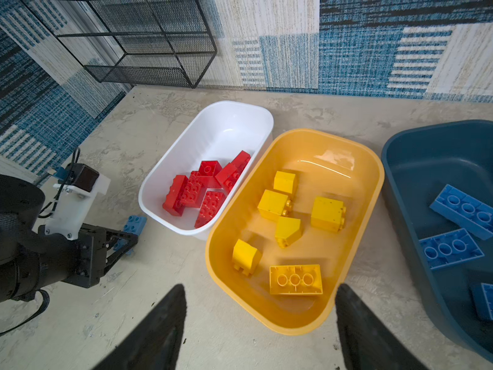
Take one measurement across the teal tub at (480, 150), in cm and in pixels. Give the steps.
True size ~ 25.0 cm
Edges: (470, 120), (470, 348)
Size in pixels = 348 - 120 = 228 px
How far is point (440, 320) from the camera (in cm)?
20.1
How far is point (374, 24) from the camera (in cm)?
35.9
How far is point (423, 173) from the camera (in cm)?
31.5
